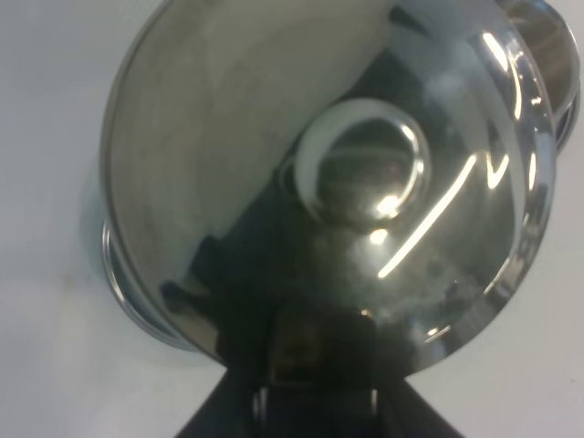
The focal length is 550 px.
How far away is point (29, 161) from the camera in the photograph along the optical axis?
0.24 meters

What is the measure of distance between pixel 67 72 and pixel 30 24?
26 millimetres

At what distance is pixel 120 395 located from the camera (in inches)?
9.57

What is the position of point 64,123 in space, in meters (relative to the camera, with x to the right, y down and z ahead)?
(-0.097, -0.040, 0.241)

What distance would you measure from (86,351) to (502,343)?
18.7 cm

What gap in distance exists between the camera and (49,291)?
24.1 centimetres

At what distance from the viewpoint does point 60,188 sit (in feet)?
0.80

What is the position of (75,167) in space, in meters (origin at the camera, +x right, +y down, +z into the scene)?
(-0.093, -0.021, 0.242)

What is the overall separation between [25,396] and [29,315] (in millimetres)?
35

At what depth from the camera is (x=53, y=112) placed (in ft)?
0.79

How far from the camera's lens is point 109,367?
0.24 m

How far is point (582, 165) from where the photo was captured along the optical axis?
0.878 feet

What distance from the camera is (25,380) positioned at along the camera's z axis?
0.24 meters

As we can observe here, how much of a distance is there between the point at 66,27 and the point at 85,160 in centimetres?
5.8

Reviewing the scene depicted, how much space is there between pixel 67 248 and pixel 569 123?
236mm

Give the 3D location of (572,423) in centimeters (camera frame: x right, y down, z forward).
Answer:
(13.2, 9.7, 26.2)

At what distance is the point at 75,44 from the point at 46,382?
146mm

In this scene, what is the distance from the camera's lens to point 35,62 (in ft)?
0.79
